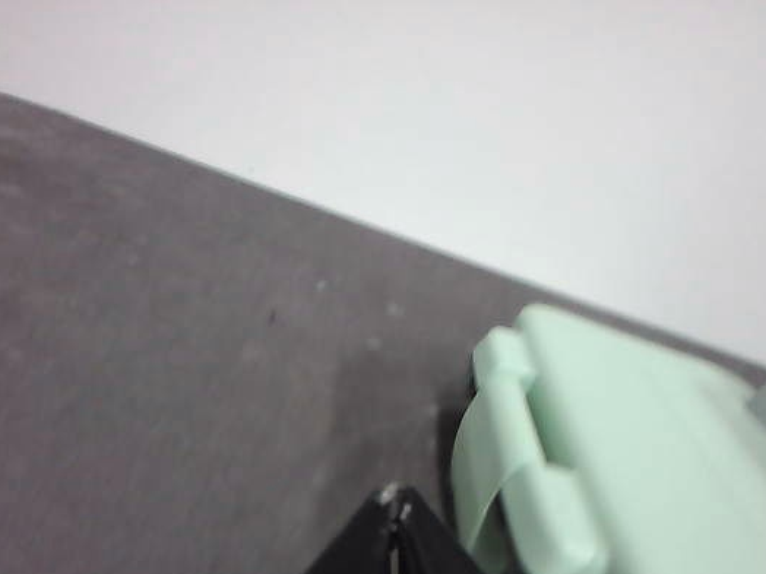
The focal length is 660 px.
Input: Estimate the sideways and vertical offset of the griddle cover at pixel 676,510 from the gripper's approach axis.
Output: Right: 108 millimetres, then down: 77 millimetres
